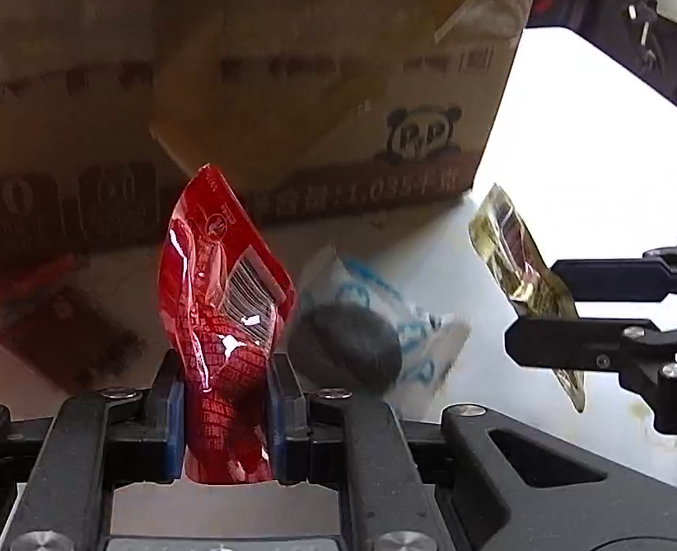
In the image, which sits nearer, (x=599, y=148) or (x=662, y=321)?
(x=662, y=321)

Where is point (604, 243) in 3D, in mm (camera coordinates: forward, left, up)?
(362, -168, 16)

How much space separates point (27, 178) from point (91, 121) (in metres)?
0.04

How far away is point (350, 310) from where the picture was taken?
0.25m

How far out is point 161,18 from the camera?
0.21 metres

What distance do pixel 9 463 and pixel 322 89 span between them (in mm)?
205

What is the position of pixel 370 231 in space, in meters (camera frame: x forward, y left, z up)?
(0.331, -0.017, 0.023)

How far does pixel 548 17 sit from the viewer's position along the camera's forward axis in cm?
158.3

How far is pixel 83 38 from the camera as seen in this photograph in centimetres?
20.3

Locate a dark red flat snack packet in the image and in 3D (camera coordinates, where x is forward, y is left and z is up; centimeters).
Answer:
(53, 323), at (24.6, 12.2, -2.3)

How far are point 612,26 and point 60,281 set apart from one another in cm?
161.6

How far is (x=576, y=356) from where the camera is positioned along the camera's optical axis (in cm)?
19.9

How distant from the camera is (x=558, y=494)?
7.3 centimetres

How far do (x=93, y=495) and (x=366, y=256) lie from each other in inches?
9.95

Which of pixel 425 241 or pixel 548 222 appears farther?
pixel 548 222

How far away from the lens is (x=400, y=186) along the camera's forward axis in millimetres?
335

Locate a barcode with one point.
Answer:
(253, 295)

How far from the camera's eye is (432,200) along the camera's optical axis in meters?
0.36

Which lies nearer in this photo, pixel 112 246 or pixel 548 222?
pixel 112 246
